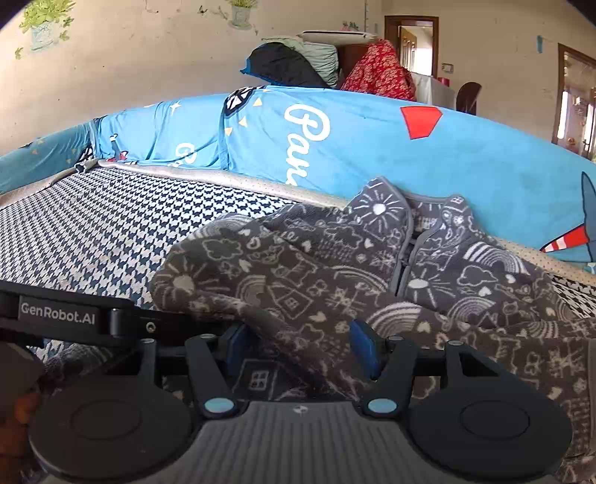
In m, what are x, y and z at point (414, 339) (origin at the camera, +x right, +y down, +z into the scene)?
(0.078, 0.055, 0.173)

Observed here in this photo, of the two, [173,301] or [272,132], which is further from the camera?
[272,132]

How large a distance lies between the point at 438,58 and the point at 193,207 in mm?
4082

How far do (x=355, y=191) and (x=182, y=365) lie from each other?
14.01 inches

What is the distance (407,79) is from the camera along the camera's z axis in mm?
1039

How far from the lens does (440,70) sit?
2.78m

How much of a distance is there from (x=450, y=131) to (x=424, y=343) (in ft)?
0.96

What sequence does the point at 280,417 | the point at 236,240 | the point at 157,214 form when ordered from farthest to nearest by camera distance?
the point at 157,214
the point at 236,240
the point at 280,417

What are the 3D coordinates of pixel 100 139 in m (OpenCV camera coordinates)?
(-0.710, -0.425, 0.729)

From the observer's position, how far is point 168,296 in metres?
0.17

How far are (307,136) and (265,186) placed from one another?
4.05 inches

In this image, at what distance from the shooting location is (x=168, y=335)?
0.380 feet

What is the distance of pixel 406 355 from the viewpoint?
0.262 feet

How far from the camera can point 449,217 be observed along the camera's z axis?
0.879ft

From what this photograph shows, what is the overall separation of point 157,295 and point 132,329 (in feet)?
0.23

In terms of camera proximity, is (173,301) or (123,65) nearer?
(173,301)

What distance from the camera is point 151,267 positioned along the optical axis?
0.924 ft

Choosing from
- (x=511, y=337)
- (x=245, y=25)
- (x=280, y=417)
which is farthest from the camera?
(x=245, y=25)

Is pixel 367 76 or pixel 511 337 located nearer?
pixel 511 337

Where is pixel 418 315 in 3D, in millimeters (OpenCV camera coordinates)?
(89, 42, 191)

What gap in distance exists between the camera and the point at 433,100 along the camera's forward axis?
133.6 centimetres

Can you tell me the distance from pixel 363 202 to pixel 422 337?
177 mm

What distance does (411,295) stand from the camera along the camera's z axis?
0.23 metres
